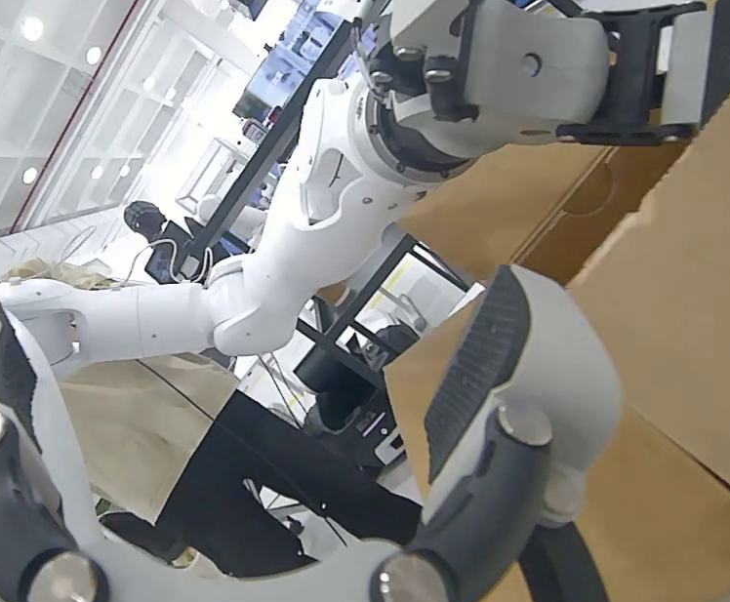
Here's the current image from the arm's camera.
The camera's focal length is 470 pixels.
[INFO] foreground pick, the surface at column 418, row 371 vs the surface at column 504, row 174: the surface at column 418, row 371
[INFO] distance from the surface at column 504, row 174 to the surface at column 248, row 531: 86.6 cm
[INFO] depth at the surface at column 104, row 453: 88.7 cm
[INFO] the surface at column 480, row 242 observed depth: 48.0 cm
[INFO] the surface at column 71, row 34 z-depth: 394.3 cm
